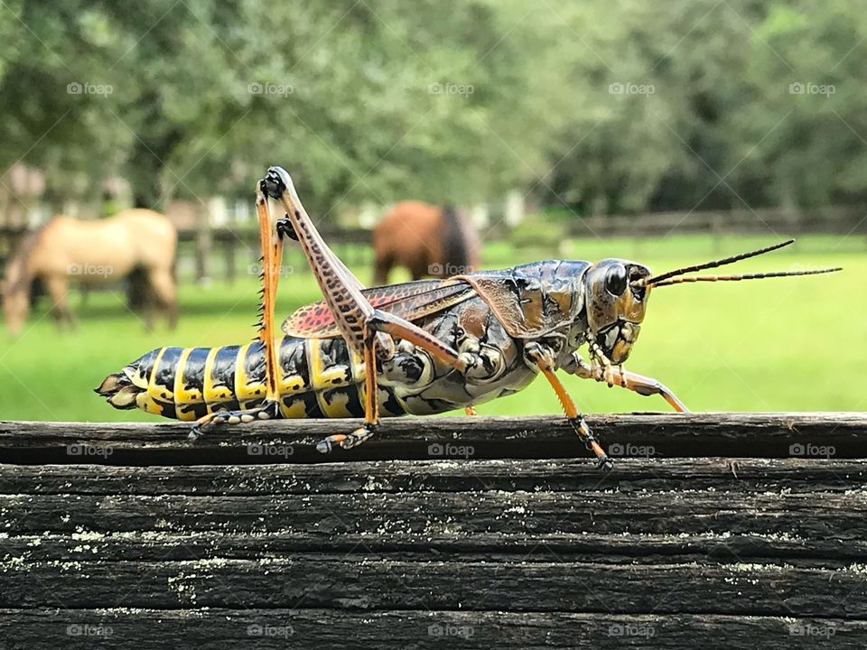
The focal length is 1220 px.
Let me know the depth of the eastern lubber grasshopper at 411,340.
a: 276 mm b: 140 mm
-> b
Pixel 635,471 closer than 200 mm to the lens?
a: Yes b: No
-> a
Depth comparison between pixel 63,524 and pixel 554,330: which is farther?
a: pixel 63,524 b: pixel 554,330
-> b
Give me the depth of pixel 798,424.
a: 75 mm b: 109 mm
-> b
Now find how far pixel 798,424 is from the eastern lubber grasshopper at 411,340.
a: 99 mm b: 47 mm
-> b
